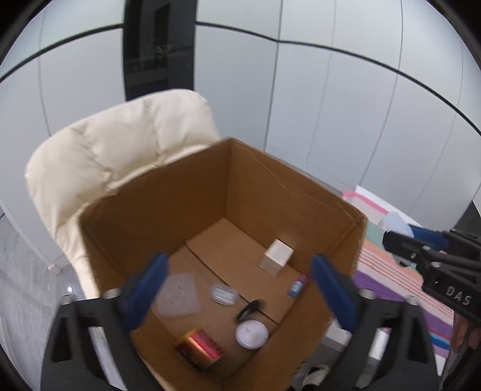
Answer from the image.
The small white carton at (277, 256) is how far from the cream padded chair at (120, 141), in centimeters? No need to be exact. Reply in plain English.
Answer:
As the crow flies, the cream padded chair at (120, 141) to the small white carton at (277, 256) is 42 cm.
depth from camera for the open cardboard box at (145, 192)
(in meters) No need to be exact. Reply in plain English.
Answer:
Along the camera's viewing axis, the open cardboard box at (145, 192) is 0.24 m out.
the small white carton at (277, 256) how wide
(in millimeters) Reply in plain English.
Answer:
In reality, the small white carton at (277, 256) is 48 mm wide.
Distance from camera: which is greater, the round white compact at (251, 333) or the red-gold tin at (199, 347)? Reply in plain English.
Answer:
Out of the round white compact at (251, 333) and the red-gold tin at (199, 347), the one further from the camera is the round white compact.
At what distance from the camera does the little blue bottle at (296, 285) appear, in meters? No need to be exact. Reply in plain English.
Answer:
Measured from the camera, the little blue bottle at (296, 285) is 0.33 m away.
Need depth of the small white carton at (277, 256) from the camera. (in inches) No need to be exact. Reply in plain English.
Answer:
In camera coordinates, the small white carton at (277, 256) has a depth of 14 in.
